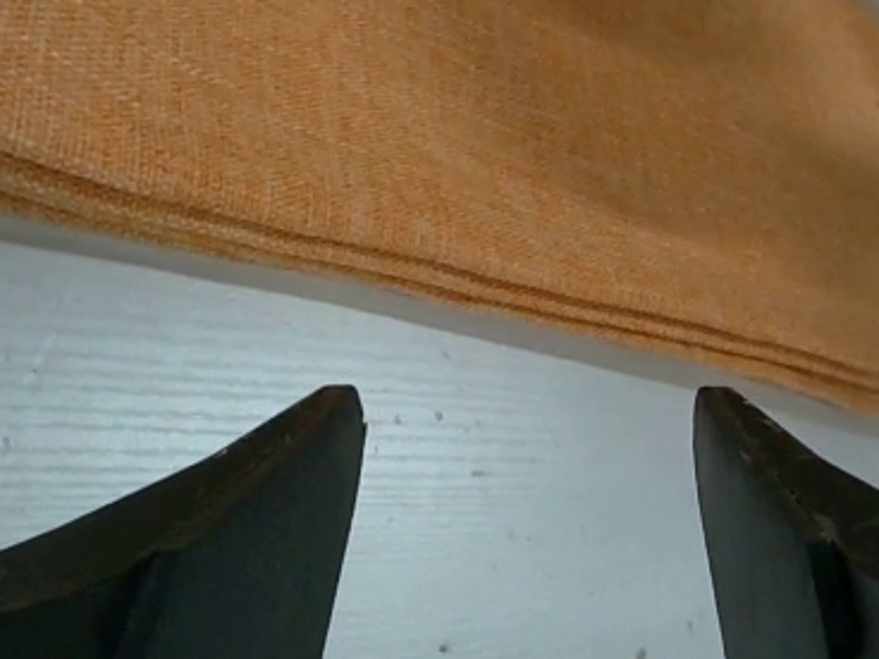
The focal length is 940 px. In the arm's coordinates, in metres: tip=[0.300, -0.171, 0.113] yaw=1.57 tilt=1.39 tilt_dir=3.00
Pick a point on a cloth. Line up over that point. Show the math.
Cloth: at (435, 8)
Going straight down, the gripper lands at: (278, 531)
Error right in the picture: about 0.023 m
Error up in the picture: about 0.171 m
Picture right, in the arm's axes = (cos(yaw), sin(yaw)) = (cos(1.57), sin(1.57)) = (0.001, 1.000)
Picture up, in the arm's axes = (-sin(yaw), cos(yaw)) = (-1.000, 0.001)
Move = error right * picture right + error up * picture up = 0.023 * (0.001, 1.000) + 0.171 * (-1.000, 0.001) = (-0.171, 0.023) m
Goal = tip + move = (0.300, -0.171) + (-0.171, 0.023) = (0.129, -0.148) m
Distance to move = sqrt((-0.171)^2 + 0.023^2) = 0.173 m
Lined up to begin with (within 0.02 m)? 0.173 >= 0.02, so no
